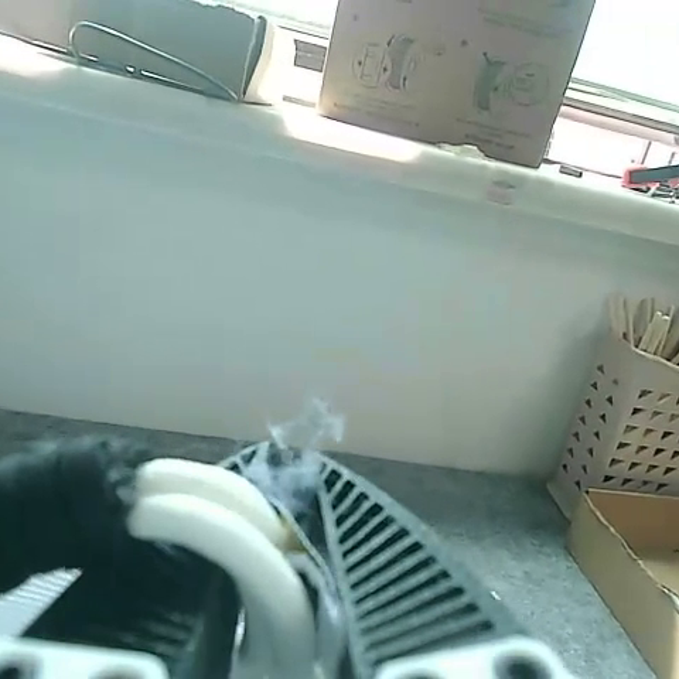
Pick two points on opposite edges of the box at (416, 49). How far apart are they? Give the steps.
Real size: about 16.9 cm
Edges: (332, 30), (566, 84)
Size in pixels = sqrt((566 - 332)^2 + (84 - 30)^2) = 240 px
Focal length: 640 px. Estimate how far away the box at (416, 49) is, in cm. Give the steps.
Distance = focal length * real size / size in pixels = 640 * 16.9 / 240 = 45.1 cm
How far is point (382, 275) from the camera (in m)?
0.50
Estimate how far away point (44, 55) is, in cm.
39.6
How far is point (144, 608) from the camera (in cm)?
8.4
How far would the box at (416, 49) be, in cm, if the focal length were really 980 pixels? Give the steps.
Distance = focal length * real size / size in pixels = 980 * 16.9 / 240 = 69.0 cm
